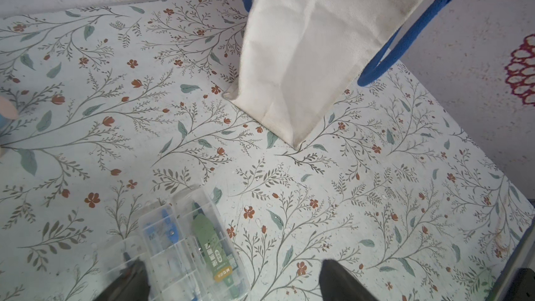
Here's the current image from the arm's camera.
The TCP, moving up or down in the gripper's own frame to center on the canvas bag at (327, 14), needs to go 10.7 cm up.
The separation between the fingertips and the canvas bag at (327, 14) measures 22.6 cm.
